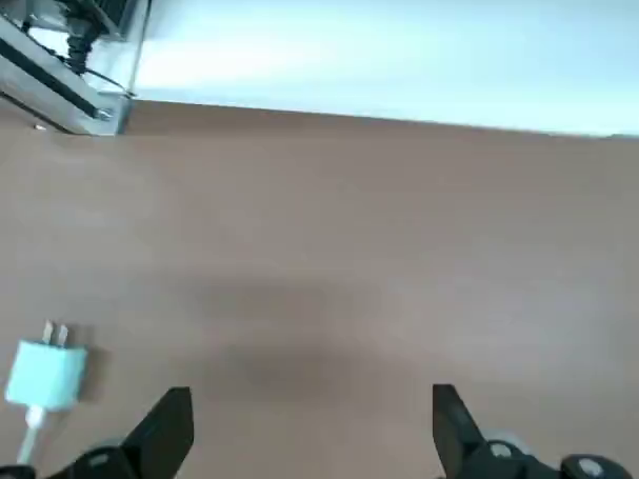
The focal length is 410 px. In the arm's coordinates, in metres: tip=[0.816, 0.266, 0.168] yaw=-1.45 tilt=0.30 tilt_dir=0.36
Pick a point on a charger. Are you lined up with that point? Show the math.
Charger: at (47, 370)
Spot straight below the gripper: (343, 353)
Error right in the image ≈ -0.220 m
Error up in the image ≈ -0.012 m
Image right, in the arm's axes = (cos(yaw), sin(yaw)) = (cos(-1.45), sin(-1.45)) = (0.121, -0.993)
Image up, in the arm's axes = (-sin(yaw), cos(yaw)) = (0.993, 0.121)
Move = error right · image right + error up · image up = -0.220 · (0.121, -0.993) + (-0.012) · (0.993, 0.121) = (-0.039, 0.217) m
Target = tip + move = (0.816, 0.266) + (-0.039, 0.217) = (0.777, 0.483) m
Length of the move = √((-0.039)² + 0.217²) = 0.220 m
Lined up (within 0.02 m)? 0.220 ≥ 0.02, so no
